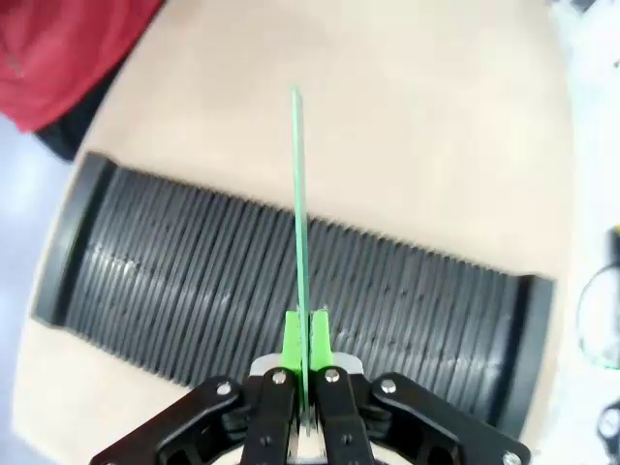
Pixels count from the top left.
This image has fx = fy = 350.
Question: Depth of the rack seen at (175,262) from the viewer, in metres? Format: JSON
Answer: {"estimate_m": 0.30}

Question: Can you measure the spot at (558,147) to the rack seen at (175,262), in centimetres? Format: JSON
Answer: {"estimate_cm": 46}

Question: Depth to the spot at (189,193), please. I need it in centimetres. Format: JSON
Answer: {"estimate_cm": 31}

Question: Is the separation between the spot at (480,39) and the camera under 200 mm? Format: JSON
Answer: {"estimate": false}

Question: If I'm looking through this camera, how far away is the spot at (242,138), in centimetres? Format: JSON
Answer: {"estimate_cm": 35}

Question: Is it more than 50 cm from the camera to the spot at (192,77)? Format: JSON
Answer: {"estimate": false}

